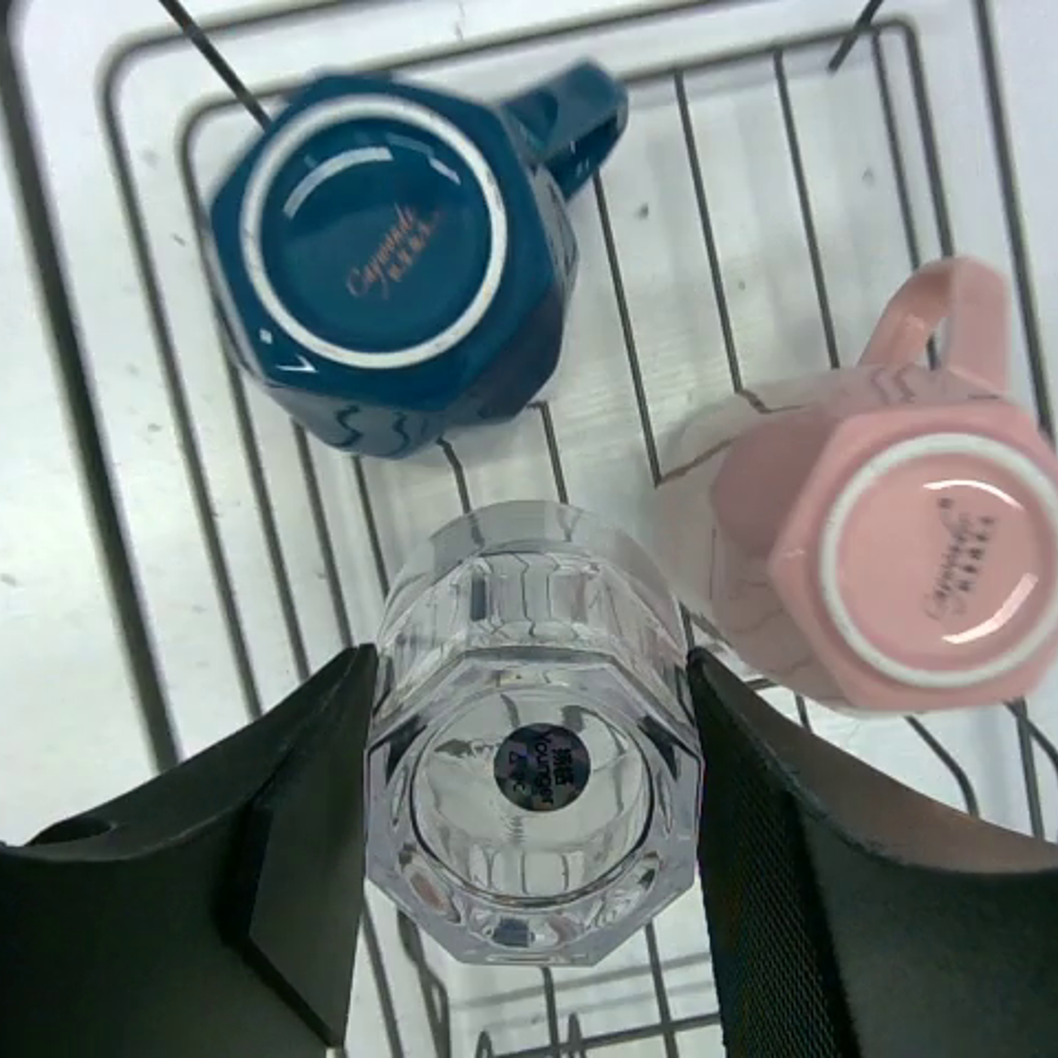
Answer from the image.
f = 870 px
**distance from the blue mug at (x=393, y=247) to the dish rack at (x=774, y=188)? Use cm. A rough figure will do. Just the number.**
18

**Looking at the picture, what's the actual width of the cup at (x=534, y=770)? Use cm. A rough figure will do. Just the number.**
5

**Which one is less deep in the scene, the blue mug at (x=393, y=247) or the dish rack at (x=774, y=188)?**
blue mug

